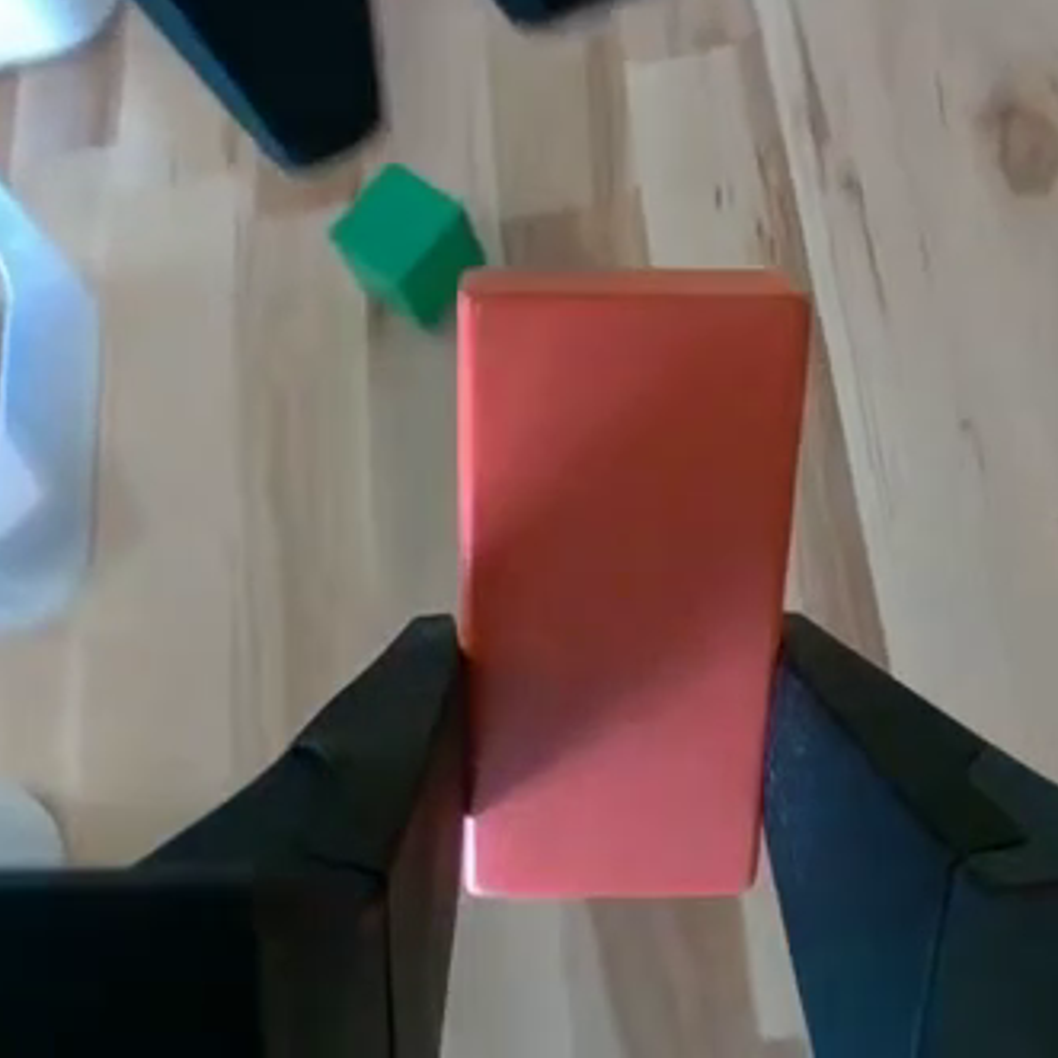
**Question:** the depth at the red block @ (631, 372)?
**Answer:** About 89 millimeters from the camera.

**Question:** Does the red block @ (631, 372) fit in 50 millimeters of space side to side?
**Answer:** Yep

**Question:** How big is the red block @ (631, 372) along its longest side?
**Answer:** Looks like 61 millimeters.

